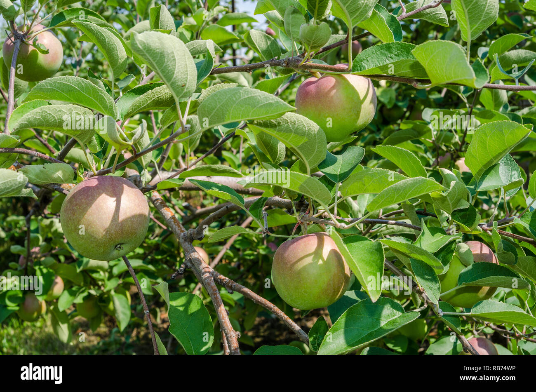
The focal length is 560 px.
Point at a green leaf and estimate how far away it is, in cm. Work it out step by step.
Location: (365, 325)
Edges: (320, 346), (416, 311)
Size in the image = √((416 − 320)² + (346 − 311)²) = 102 px
True size ≈ 7.9 cm
Depth = focal length × true size ÷ size in the image = 560 × 7.9 ÷ 102 = 43.4 cm
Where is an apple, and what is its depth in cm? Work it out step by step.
Location: (104, 217)
Edges: (62, 223), (148, 212)
Size in the image = √((148 − 62)² + (223 − 212)²) = 87 px
True size ≈ 7.1 cm
Depth = focal length × true size ÷ size in the image = 560 × 7.1 ÷ 87 = 45.7 cm
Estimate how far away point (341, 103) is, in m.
0.46
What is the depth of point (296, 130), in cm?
42.1
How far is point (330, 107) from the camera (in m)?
0.46
